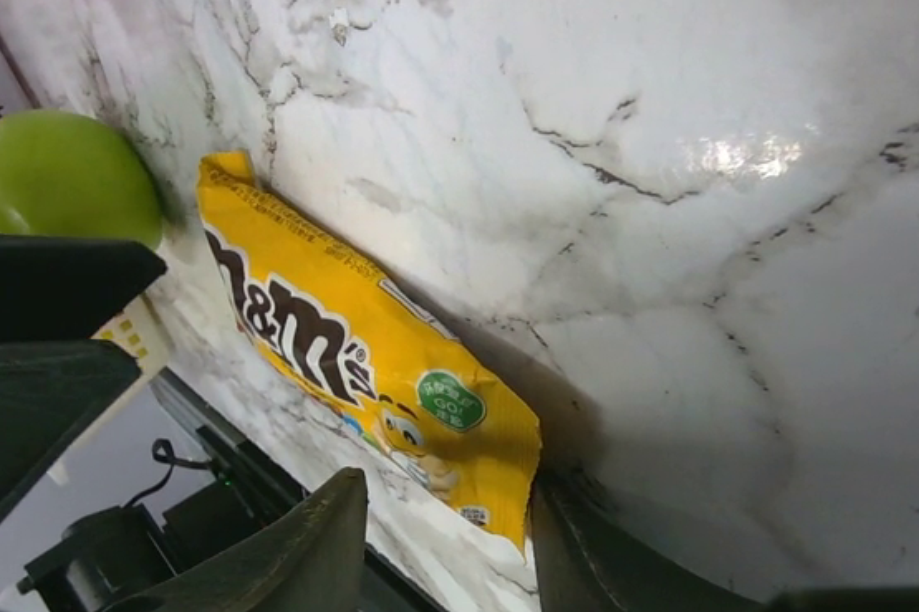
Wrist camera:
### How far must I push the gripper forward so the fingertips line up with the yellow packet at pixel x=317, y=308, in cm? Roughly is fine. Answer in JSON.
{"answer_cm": 4}

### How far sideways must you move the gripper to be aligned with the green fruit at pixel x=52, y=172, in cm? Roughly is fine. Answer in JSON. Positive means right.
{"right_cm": -15}

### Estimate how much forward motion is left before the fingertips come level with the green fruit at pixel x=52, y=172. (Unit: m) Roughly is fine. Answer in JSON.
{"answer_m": 0.14}

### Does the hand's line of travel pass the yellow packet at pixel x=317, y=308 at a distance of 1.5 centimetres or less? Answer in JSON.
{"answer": false}

